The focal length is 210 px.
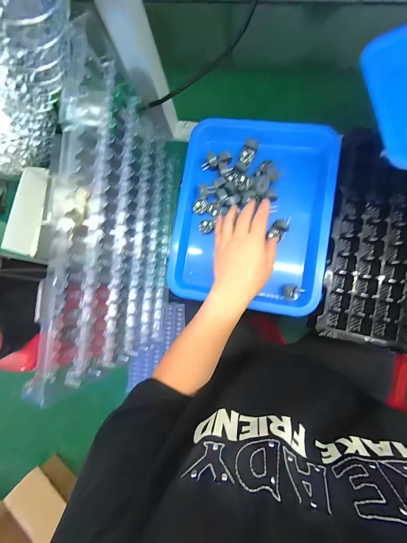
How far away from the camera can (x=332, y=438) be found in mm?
263

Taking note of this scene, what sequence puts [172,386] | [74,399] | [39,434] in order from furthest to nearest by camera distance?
1. [74,399]
2. [39,434]
3. [172,386]

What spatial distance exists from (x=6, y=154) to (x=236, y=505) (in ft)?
1.917

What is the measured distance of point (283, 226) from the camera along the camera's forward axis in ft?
1.245

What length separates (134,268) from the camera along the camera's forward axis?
31.6 centimetres

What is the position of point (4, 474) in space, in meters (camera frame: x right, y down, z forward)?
(-1.127, 1.147, 1.215)

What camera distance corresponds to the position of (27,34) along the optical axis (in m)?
0.192

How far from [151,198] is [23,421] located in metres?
1.709

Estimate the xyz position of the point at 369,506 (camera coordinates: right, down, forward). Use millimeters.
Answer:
(136, 192, 176)

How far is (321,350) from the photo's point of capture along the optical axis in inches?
16.25

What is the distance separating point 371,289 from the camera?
371mm

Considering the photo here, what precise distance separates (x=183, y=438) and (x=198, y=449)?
0.092 ft

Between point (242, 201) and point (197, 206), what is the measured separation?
3.39 inches

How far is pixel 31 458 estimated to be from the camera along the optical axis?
1.307m

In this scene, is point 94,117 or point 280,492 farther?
point 94,117

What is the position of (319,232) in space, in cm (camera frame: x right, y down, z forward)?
(19.9, -6.6, 36.7)

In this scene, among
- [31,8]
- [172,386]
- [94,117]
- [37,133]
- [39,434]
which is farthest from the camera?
[39,434]

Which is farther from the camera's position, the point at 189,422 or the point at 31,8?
the point at 189,422

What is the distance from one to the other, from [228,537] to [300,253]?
1.257 ft

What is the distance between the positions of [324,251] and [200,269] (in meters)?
0.220

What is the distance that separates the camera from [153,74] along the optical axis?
0.324m

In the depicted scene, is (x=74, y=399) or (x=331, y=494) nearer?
(x=331, y=494)

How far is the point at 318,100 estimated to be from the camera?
1.037 m
